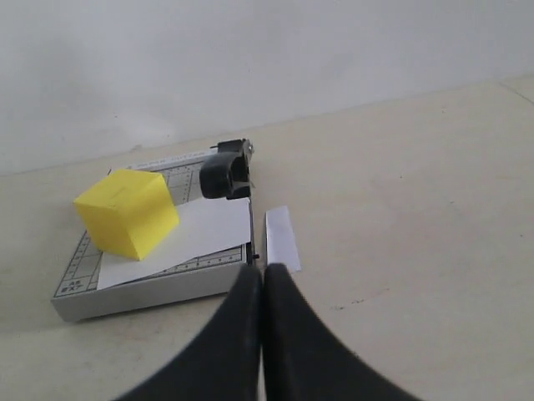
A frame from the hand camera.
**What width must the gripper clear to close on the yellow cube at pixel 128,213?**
0.086 meters wide.

